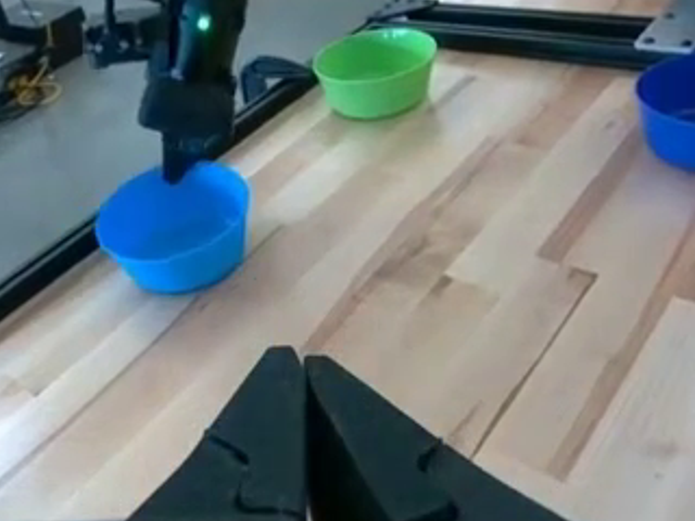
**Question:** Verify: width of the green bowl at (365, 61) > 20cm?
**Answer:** no

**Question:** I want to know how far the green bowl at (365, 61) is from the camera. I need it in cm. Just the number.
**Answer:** 71.5

